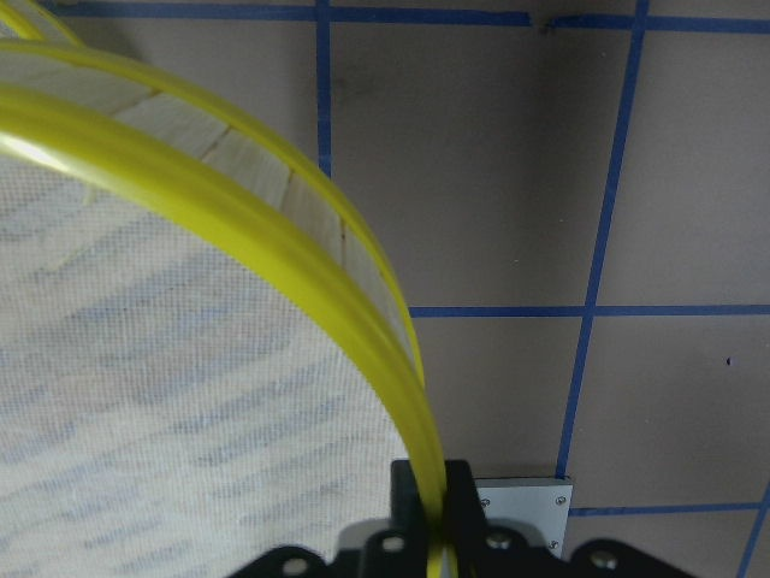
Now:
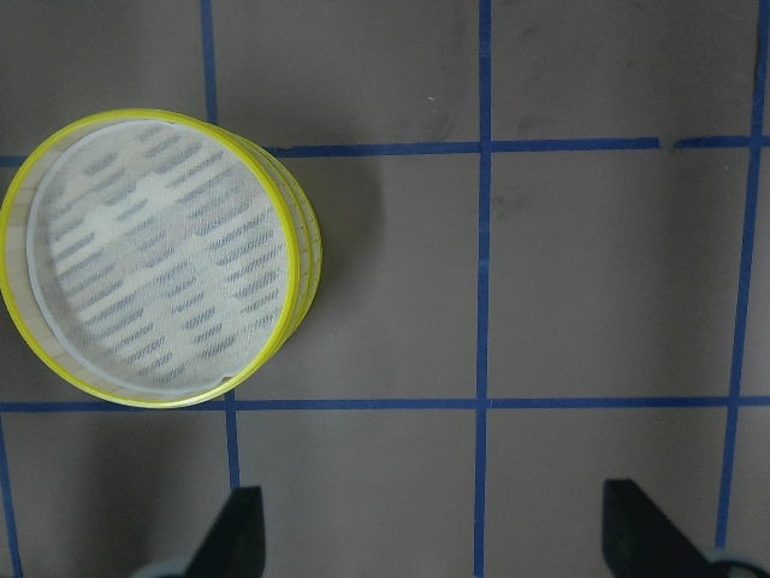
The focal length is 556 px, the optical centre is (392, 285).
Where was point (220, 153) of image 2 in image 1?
out of view
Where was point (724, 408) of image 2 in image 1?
[579, 318]
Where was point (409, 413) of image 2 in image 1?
hidden
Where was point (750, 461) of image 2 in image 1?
[600, 369]
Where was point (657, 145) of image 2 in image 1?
[527, 22]
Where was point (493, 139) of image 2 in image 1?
[332, 4]
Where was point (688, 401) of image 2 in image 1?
[543, 311]
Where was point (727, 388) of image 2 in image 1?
[583, 298]
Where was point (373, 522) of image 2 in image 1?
hidden
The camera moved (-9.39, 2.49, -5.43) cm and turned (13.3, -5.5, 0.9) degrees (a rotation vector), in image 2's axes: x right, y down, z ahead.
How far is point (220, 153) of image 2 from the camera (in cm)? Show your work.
In image 1: out of view, so can't triangulate
Estimated depth ≈ 41.3 cm
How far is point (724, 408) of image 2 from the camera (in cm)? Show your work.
In image 1: (579, 318)
Lens distortion: small
Corrected for the turn = (579, 318) rotated by (-13.3, 5.5, -0.9) degrees = (652, 452)
Shift in x = 652 − 724 = -72 px
Pixels from centre = 652 − 392 = 260 px
Depth = (focal length × move right − pixels from centre × move ahead) / shift = (556 × (-9.39) − 260 × (-5.43)) / (-72) = (-5220.84 − (-1411.8)) / (-72) = -3809.04 / (-72) = 52.9 cm
